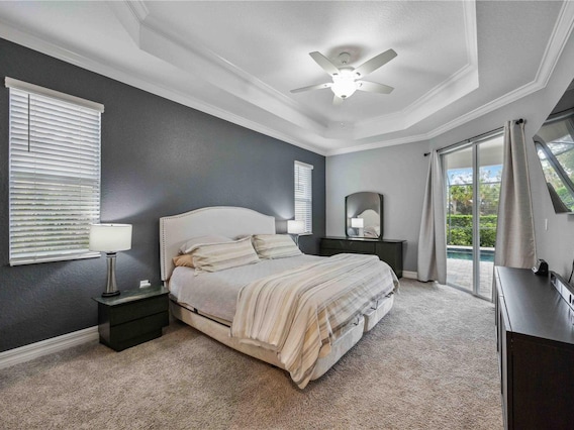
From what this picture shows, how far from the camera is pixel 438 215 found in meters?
4.42

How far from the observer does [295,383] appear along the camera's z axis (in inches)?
76.0

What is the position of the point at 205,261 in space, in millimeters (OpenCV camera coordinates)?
(-894, 521, 2969)

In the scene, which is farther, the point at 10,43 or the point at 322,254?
the point at 322,254

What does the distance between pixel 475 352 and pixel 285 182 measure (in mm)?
3798

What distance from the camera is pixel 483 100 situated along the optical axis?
11.0 ft

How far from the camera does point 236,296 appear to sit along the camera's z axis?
7.68 ft

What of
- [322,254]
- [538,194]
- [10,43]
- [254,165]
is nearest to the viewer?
[10,43]

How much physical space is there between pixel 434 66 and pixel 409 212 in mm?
2755

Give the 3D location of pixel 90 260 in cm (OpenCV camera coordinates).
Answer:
(-195, 46, 272)

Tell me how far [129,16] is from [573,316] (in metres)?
3.71

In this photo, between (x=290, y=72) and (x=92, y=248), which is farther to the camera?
(x=290, y=72)

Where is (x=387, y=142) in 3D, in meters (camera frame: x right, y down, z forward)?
(2.06, -1.47, 5.28)

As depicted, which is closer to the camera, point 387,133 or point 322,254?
point 387,133

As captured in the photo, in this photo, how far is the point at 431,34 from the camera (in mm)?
2478

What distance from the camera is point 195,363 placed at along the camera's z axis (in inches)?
89.5

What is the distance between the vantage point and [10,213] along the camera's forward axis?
7.56 ft

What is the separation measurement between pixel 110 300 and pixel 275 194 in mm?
3000

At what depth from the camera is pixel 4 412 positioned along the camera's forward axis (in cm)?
176

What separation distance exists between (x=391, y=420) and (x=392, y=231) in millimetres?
4126

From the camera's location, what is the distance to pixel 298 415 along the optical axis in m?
1.66

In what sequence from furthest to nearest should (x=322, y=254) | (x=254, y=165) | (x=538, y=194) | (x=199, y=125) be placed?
1. (x=322, y=254)
2. (x=254, y=165)
3. (x=199, y=125)
4. (x=538, y=194)

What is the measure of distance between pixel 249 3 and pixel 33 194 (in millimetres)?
2487
